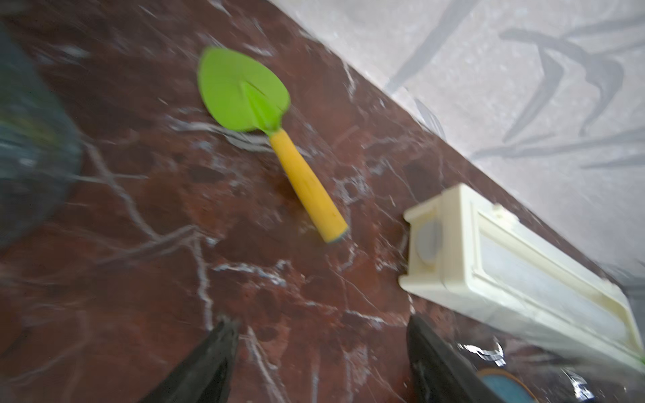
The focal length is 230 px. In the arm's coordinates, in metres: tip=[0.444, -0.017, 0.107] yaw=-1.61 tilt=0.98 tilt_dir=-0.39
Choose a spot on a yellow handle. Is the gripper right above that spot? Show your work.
Yellow handle: pixel (328, 220)
Spot straight below the gripper: (265, 320)
Offset right in the picture: about 0.040 m
Offset up in the picture: about 0.073 m
Picture right, in the arm's axes = (cos(yaw), sin(yaw)) = (cos(-1.61), sin(-1.61)) = (-0.039, -0.999)
Picture up, in the arm's axes = (-sin(yaw), cos(yaw)) = (0.999, -0.039)
Move = offset right * picture right + offset up * picture up = 0.040 * (-0.039, -0.999) + 0.073 * (0.999, -0.039) = (0.071, -0.043) m
Target = tip + move = (0.444, -0.017) + (0.071, -0.043) = (0.515, -0.060) m
Length of the move = sqrt(0.071^2 + (-0.043)^2) = 0.083 m
Lined up (within 0.02 m)? 0.083 >= 0.02, so no
